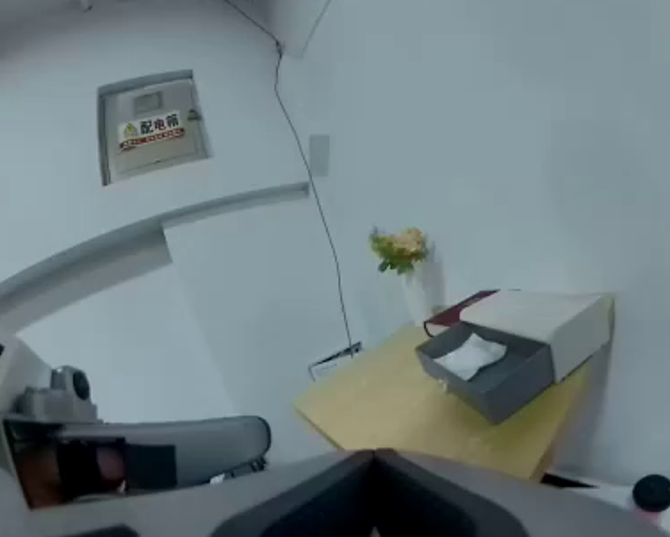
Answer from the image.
camera to the box located at (499,370) distance pls
In cm, please. Tell me briefly.
Answer:
About 36 cm from the camera.
camera to the point at (460,131) distance pls
In cm, please. Tell me briefly.
Answer:
About 67 cm from the camera.
camera to the point at (266,280) distance pls
In cm, please. Tell me briefly.
Answer:
About 115 cm from the camera.
